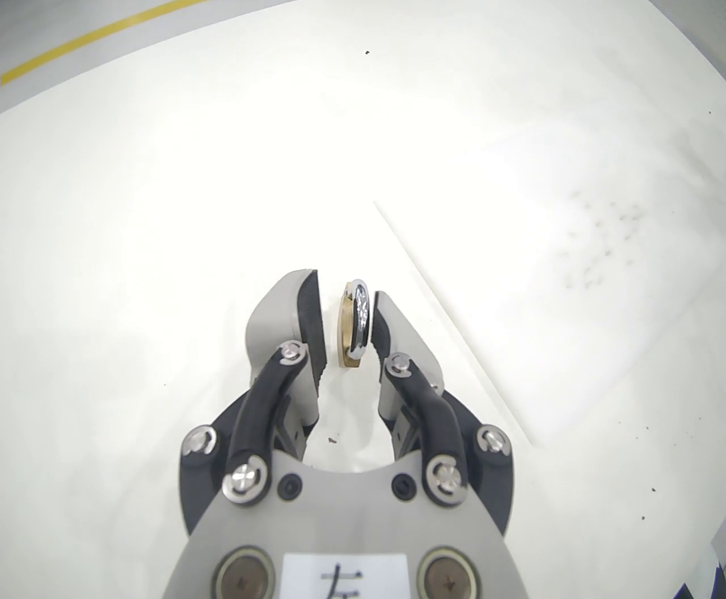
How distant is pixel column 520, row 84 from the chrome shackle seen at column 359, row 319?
around 293 mm
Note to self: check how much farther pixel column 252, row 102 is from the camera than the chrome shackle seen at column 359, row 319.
around 82 mm
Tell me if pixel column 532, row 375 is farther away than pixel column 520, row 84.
no
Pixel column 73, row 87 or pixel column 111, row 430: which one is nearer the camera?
pixel column 111, row 430
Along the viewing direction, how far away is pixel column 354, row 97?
around 218 mm
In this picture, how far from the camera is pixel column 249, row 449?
around 64 mm
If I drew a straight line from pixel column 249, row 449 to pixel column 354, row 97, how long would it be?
around 256 mm
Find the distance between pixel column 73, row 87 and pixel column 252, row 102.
around 150 mm
